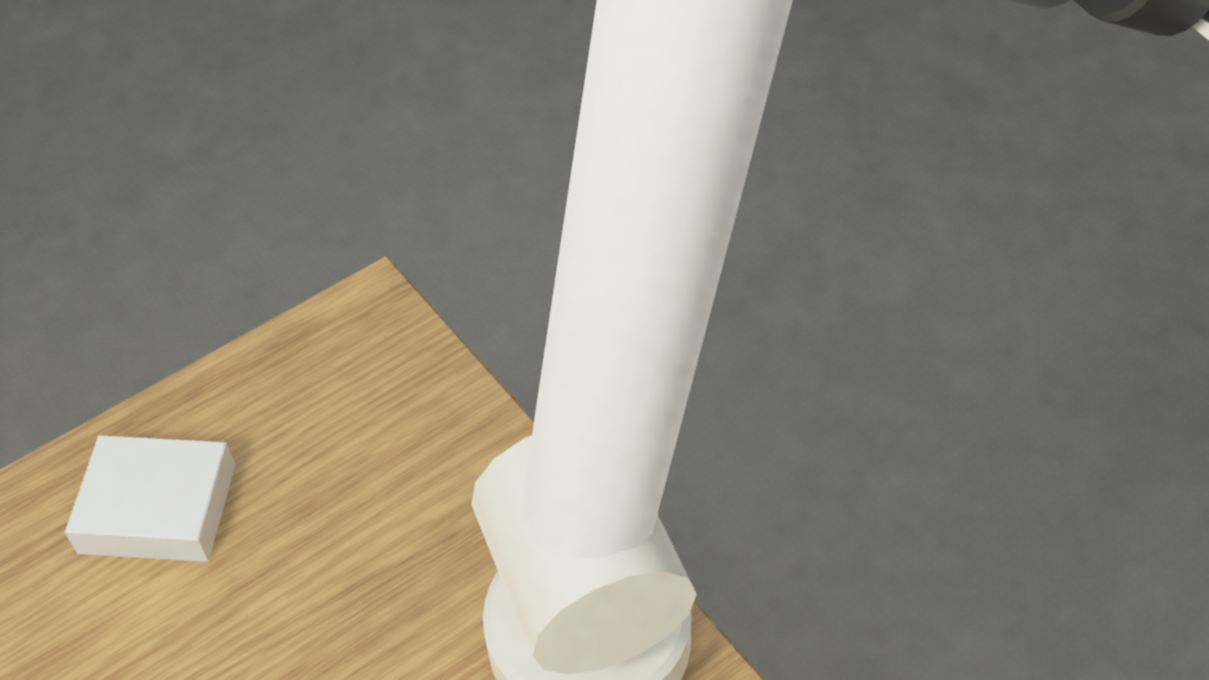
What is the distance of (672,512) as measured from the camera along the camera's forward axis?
1.631m

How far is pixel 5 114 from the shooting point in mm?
2043

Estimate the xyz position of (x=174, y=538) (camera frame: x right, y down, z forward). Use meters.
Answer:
(-0.222, 0.103, 0.800)

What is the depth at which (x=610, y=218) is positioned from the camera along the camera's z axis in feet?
1.697

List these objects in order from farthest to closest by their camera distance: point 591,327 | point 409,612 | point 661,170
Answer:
1. point 409,612
2. point 591,327
3. point 661,170

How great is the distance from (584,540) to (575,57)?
1.496 meters

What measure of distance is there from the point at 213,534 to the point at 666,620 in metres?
0.267

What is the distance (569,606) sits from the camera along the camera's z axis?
65.4cm

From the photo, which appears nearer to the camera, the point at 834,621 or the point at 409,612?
the point at 409,612

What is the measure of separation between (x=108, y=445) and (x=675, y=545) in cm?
85.6

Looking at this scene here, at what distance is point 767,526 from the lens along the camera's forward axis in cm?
161.6

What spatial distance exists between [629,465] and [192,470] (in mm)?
314

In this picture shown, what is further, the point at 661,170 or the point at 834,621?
the point at 834,621

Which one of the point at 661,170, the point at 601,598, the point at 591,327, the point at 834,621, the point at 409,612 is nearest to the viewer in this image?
the point at 661,170

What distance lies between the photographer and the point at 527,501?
2.193ft

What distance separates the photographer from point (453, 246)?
1.872 m

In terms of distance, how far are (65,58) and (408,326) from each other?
1.399 m

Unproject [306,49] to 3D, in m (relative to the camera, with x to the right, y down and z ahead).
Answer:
(-0.405, -0.395, 2.101)

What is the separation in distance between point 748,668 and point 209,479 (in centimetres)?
30.0

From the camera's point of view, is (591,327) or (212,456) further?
(212,456)

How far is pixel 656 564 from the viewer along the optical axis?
0.665 m

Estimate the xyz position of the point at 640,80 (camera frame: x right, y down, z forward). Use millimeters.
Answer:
(11, -79, 472)

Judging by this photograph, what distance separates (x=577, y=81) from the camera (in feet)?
6.705
